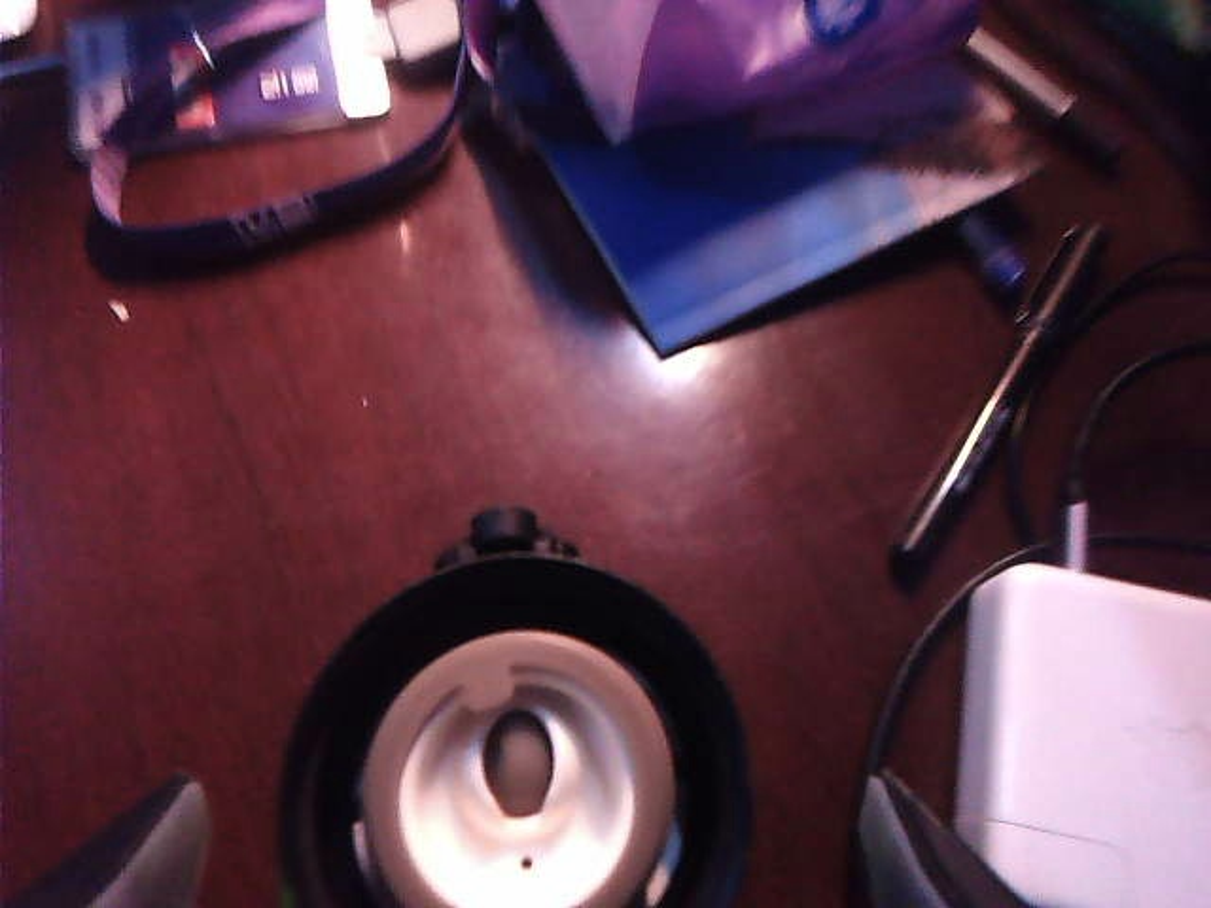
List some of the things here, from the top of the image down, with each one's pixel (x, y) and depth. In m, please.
1. purple lanyard: [216, 29], 0.307 m
2. purple bag: [638, 65], 0.245 m
3. id card badge: [326, 72], 0.304 m
4. blue booklet: [701, 229], 0.280 m
5. black pen: [1079, 250], 0.285 m
6. black cable: [1128, 377], 0.265 m
7. white power adapter: [1085, 757], 0.196 m

